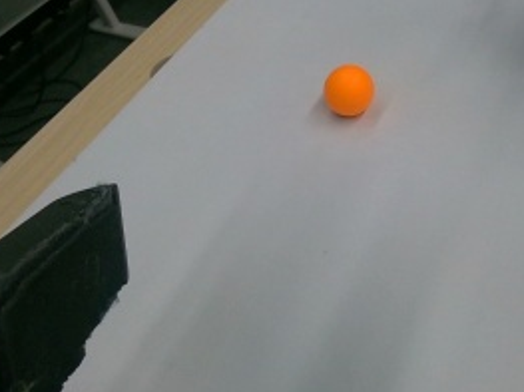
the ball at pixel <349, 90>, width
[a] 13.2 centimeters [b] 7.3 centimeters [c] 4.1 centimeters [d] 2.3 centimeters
c
